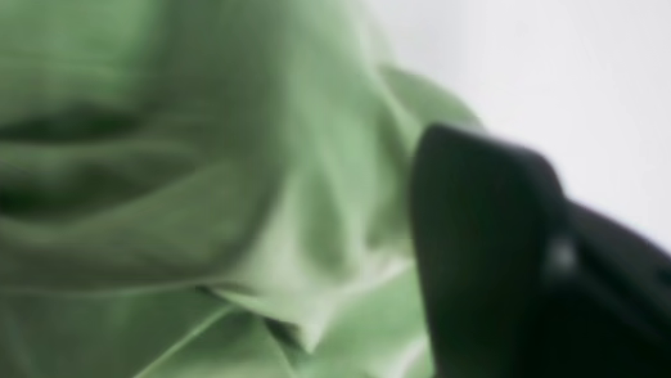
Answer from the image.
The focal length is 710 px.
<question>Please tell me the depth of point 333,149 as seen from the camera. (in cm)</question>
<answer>15.0 cm</answer>
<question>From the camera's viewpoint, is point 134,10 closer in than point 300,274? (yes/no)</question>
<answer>No</answer>
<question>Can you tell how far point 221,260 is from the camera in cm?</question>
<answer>15.0 cm</answer>
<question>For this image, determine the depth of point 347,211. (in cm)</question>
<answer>15.1 cm</answer>
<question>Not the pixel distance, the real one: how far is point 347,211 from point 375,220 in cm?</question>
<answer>0.7 cm</answer>
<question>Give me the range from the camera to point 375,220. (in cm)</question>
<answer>15.4 cm</answer>
